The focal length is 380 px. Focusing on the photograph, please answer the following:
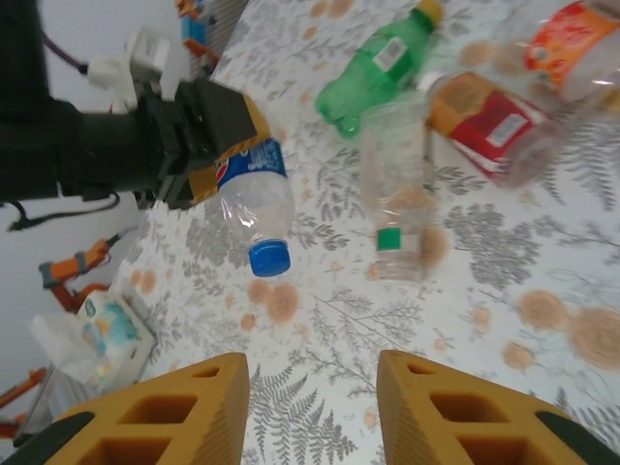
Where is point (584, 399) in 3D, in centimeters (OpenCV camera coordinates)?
(18.6, 11.4, 25.8)

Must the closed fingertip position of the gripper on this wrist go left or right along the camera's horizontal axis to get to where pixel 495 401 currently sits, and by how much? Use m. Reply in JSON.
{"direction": "right", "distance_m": 0.032}

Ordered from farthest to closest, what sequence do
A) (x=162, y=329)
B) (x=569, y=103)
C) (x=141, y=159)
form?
(x=162, y=329) > (x=569, y=103) > (x=141, y=159)

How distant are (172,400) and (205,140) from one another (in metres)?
0.22

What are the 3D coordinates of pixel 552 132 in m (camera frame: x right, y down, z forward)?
(0.178, -0.073, 0.278)

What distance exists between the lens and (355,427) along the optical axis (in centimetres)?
34.5

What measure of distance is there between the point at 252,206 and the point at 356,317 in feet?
0.52

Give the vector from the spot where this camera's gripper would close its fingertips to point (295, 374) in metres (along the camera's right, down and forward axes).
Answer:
(-0.016, 0.115, 0.304)

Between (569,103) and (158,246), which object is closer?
(569,103)

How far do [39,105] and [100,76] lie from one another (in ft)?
0.25

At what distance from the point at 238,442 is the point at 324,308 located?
1.044ft

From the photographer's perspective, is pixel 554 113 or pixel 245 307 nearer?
pixel 554 113

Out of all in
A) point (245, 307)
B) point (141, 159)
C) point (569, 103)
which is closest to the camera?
point (141, 159)

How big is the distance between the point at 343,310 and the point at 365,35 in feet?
1.10

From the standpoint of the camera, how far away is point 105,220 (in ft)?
2.30

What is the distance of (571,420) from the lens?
6.2cm

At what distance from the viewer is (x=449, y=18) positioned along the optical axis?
0.40 meters

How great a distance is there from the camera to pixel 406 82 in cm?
39.5

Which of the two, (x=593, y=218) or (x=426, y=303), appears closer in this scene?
(x=593, y=218)

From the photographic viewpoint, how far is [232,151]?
0.28 m

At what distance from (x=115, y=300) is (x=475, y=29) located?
1.982ft

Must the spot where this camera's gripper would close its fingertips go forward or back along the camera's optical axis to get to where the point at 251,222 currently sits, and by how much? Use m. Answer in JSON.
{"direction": "forward", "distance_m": 0.197}

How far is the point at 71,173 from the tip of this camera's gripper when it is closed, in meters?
0.22

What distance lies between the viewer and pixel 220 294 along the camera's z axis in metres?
0.50

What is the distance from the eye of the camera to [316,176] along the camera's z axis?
0.46 metres

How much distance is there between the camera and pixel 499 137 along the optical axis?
278mm

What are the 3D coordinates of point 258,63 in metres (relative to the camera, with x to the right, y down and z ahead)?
(-0.082, -0.261, 0.589)
